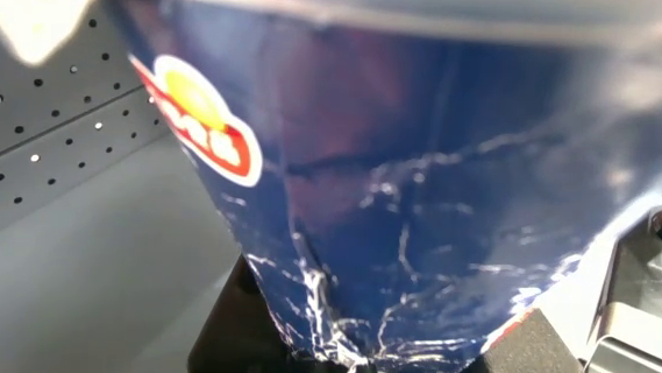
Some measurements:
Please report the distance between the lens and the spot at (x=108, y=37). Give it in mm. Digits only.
286
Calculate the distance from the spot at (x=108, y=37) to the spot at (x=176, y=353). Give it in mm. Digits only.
231
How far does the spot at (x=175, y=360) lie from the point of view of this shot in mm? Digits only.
224
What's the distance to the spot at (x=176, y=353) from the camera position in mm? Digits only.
226
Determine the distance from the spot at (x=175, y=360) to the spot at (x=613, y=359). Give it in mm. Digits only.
428
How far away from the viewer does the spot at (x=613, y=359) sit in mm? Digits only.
388
